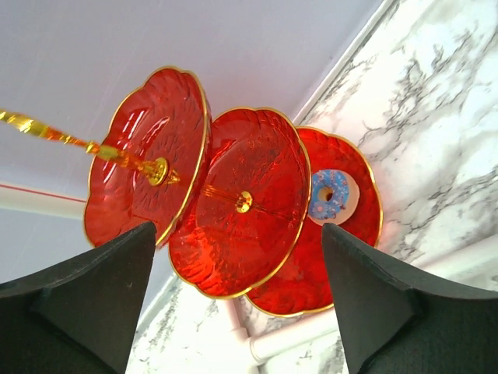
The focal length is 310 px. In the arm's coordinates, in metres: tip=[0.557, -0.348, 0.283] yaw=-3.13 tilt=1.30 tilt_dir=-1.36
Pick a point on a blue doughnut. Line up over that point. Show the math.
Blue doughnut: pixel (322, 209)
Going straight down, the gripper lands at: (378, 272)
Error right in the picture ≈ -0.042 m
Error up in the picture ≈ 0.070 m
Picture right, in the arm's axes = (cos(yaw), sin(yaw)) = (cos(-3.13), sin(-3.13)) = (-1.000, -0.012)
Picture up, in the arm's axes = (-sin(yaw), cos(yaw)) = (0.012, -1.000)
Move = error right * picture right + error up * picture up = -0.042 * (-1.000, -0.012) + 0.070 * (0.012, -1.000) = (0.043, -0.069) m
Target = tip + move = (0.557, -0.348) + (0.043, -0.069) = (0.600, -0.417) m
Length of the move = sqrt(0.043^2 + (-0.069)^2) = 0.081 m
Lined up before the move (within 0.02 m)? 0.081 >= 0.02, so no
